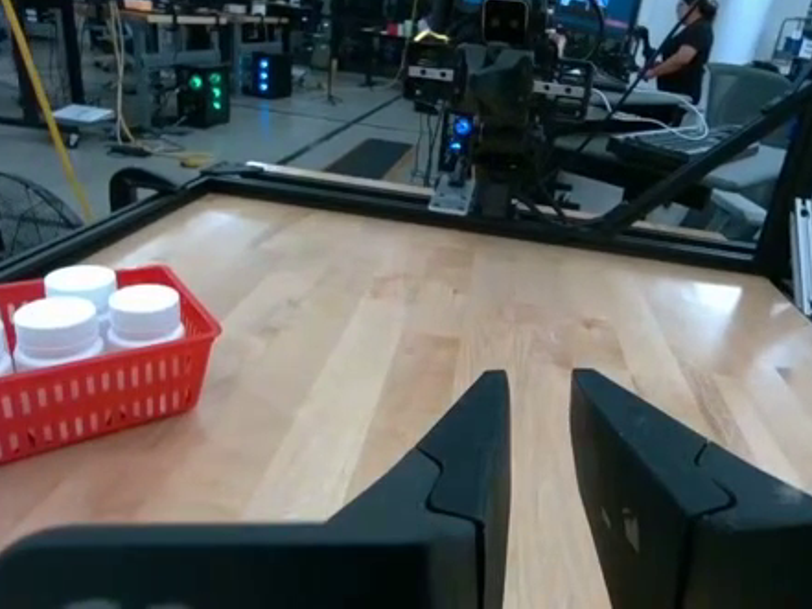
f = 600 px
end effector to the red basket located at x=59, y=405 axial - 17.5 cm
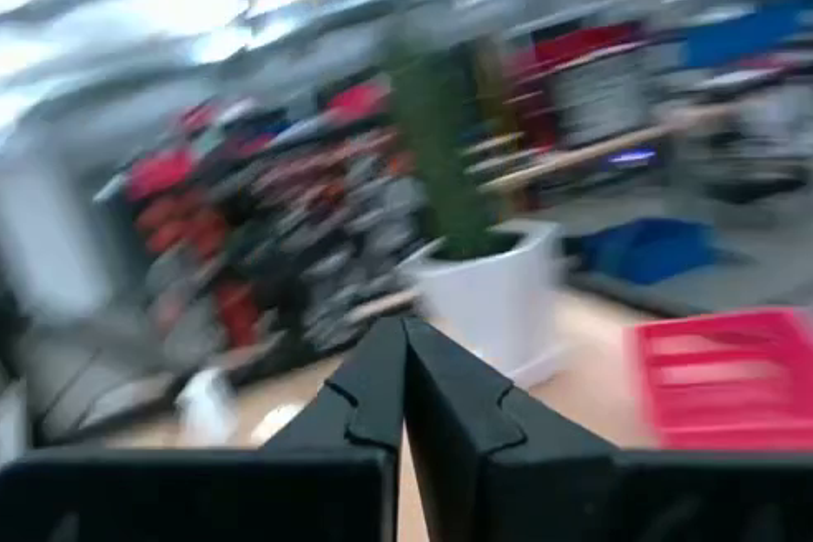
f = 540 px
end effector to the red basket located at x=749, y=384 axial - 24.7 cm
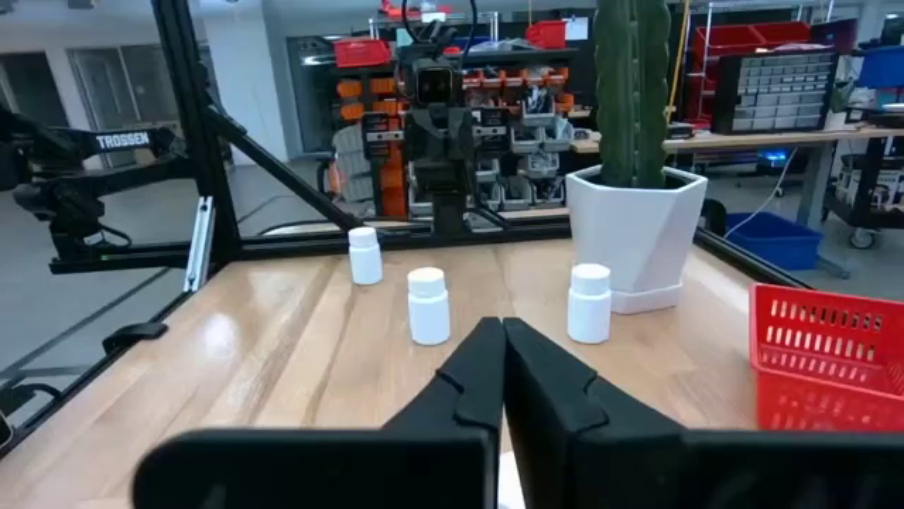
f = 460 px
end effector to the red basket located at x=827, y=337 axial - 24.6 cm
